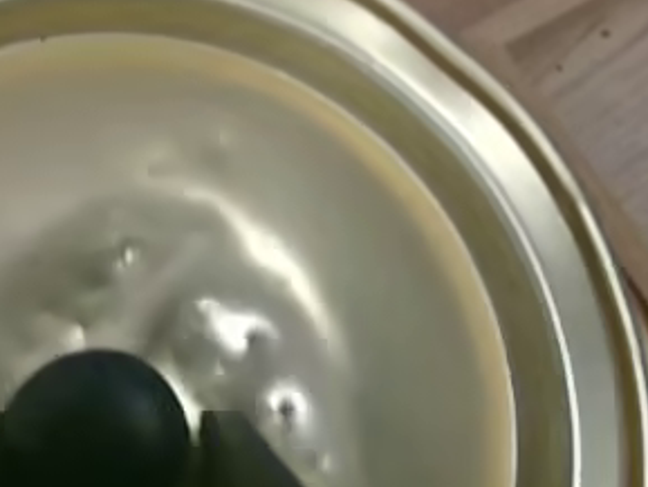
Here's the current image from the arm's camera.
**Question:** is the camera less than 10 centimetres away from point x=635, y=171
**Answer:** No

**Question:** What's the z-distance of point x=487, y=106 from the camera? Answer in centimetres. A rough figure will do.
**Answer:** 15 centimetres

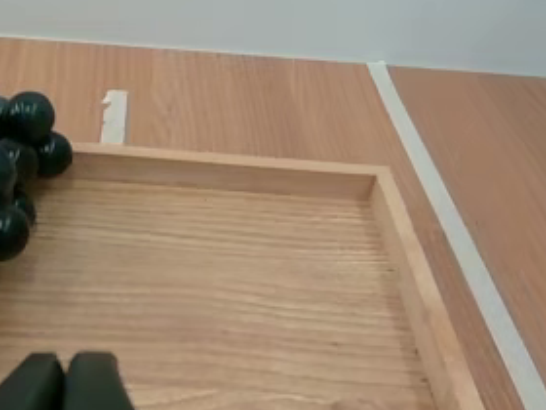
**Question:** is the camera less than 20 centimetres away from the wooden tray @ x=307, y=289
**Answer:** No

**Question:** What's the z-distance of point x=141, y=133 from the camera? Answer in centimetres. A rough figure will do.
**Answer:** 40 centimetres

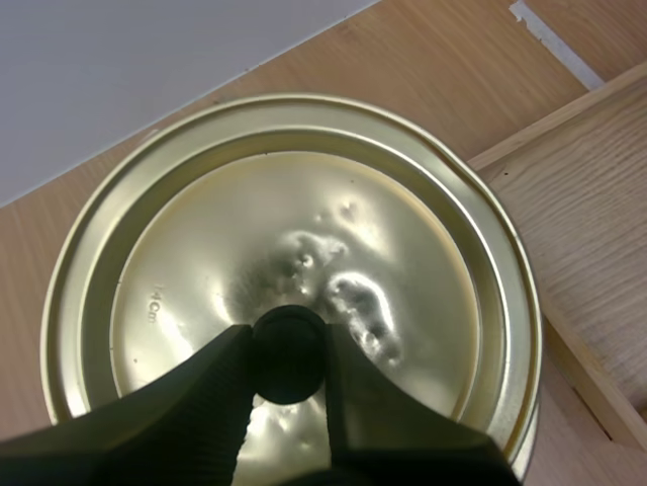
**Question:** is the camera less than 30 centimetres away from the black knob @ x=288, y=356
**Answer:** Yes

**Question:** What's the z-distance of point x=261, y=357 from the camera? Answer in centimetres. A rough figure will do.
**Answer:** 12 centimetres

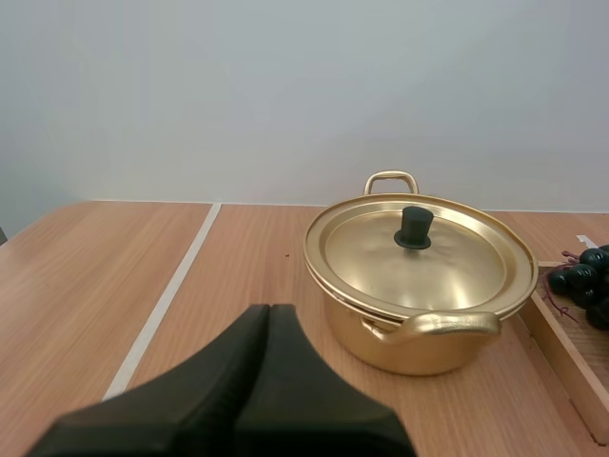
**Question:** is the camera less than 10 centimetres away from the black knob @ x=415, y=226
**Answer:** No

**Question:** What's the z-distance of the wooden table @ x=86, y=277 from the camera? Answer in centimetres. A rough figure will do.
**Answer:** 36 centimetres

